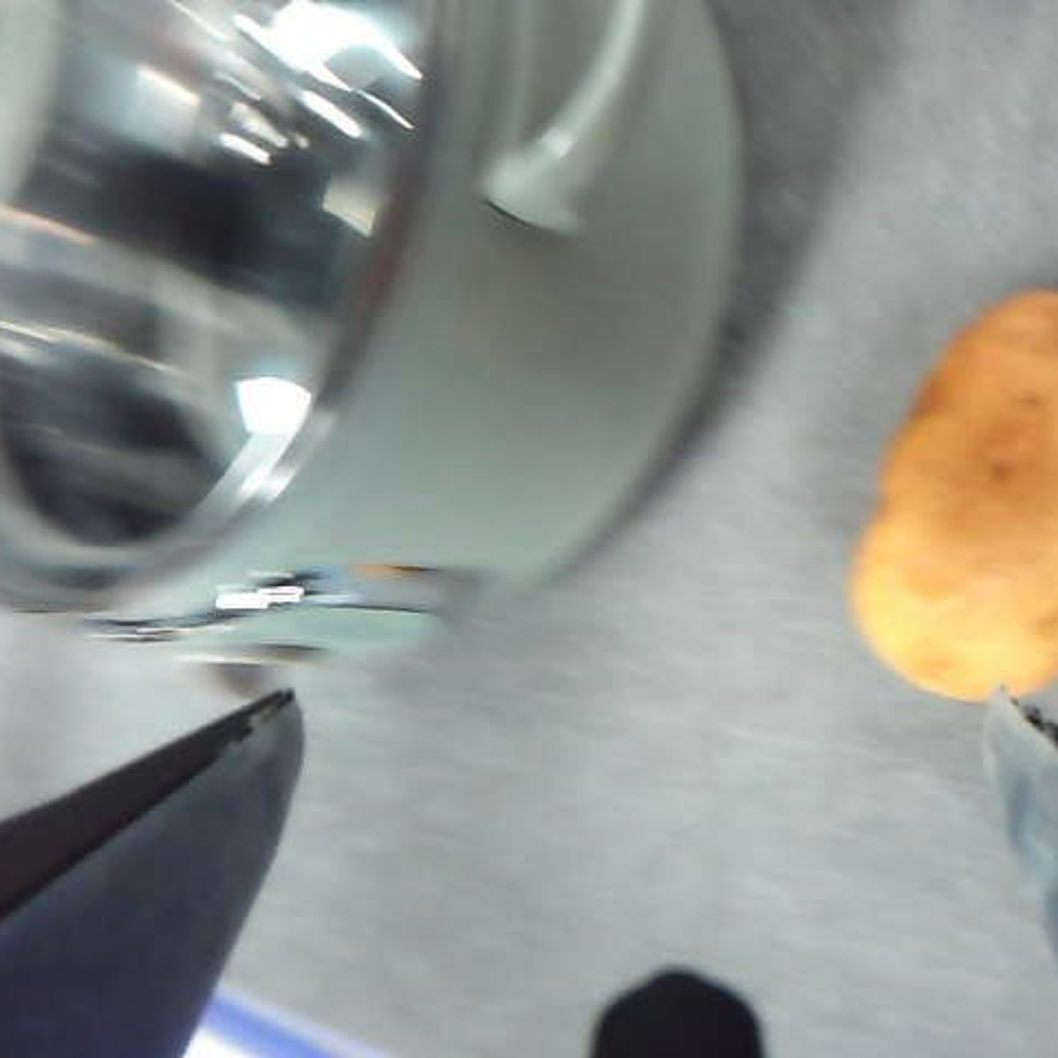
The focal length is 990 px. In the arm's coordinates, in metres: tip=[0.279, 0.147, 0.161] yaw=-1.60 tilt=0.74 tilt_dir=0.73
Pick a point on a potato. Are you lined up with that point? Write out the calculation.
Potato: at (1021, 494)
Going straight down, the gripper lands at: (923, 698)
Gap right in the image ≈ 0.028 m
Gap up in the image ≈ 0.043 m
Image right, in the arm's axes = (cos(yaw), sin(yaw)) = (cos(-1.60), sin(-1.60)) = (-0.029, -1.000)
Image up, in the arm's axes = (-sin(yaw), cos(yaw)) = (1.000, -0.029)
Move = gap right × image right + gap up × image up = 0.028 × (-0.029, -1.000) + 0.043 × (1.000, -0.029) = (0.042, -0.029) m
Target = tip + move = (0.279, 0.147) + (0.042, -0.029) = (0.321, 0.118) m
Distance to move = √(0.042² + (-0.029)²) = 0.051 m
Lined up (within 0.02 m)? 0.051 ≥ 0.02, so no
